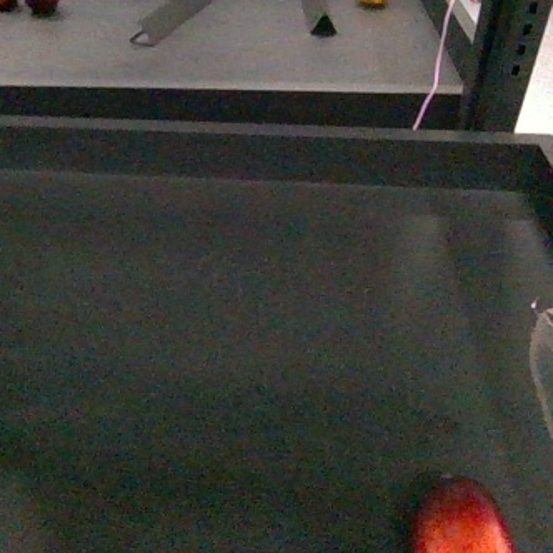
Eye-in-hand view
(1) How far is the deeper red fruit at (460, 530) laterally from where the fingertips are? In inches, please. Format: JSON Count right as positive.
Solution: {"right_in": 6.2}
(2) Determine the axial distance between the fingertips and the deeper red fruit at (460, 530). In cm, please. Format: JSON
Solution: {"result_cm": 18.1}
